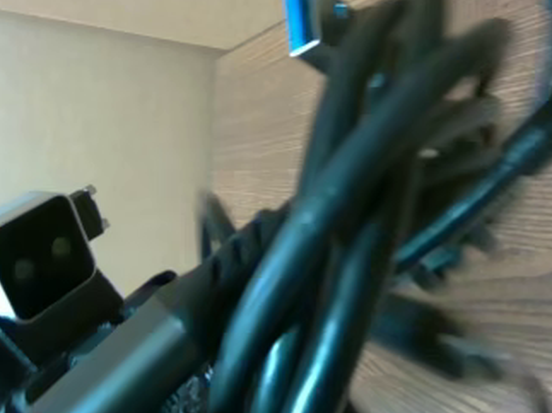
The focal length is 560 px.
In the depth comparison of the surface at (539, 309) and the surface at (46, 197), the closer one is the surface at (46, 197).
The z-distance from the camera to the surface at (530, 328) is 38.1cm.
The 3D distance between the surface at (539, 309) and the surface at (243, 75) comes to 58.8cm.
